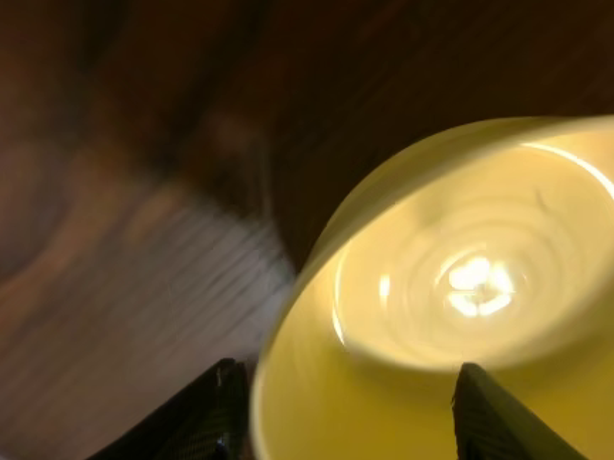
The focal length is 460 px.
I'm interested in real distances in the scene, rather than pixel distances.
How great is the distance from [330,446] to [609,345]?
8.7 cm

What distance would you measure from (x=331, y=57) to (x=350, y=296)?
62 millimetres

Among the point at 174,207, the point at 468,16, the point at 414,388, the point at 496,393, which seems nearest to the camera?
the point at 496,393

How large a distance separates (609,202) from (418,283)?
0.179 feet

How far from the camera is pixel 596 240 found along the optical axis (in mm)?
120

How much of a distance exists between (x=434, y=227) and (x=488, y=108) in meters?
0.032

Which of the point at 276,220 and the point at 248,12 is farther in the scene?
the point at 276,220

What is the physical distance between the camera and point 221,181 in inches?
4.55

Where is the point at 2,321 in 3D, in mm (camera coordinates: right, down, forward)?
(-85, 26, 135)

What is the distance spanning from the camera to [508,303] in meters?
0.130

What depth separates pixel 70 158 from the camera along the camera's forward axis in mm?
113

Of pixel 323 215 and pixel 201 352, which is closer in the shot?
pixel 323 215

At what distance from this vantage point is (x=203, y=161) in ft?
0.372

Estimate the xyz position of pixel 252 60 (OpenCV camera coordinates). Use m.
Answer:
(-0.012, -0.037, 0.103)

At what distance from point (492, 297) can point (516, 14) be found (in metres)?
0.074

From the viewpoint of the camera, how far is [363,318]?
0.429ft

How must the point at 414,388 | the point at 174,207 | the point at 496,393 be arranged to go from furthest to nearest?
1. the point at 414,388
2. the point at 174,207
3. the point at 496,393

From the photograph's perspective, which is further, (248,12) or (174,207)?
(174,207)

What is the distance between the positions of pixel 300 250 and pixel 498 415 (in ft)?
0.221

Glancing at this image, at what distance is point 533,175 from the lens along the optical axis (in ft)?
0.365

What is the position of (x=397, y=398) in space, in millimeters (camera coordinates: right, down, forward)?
(28, 51, 138)

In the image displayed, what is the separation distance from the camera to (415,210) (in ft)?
0.380

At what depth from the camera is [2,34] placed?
101 millimetres
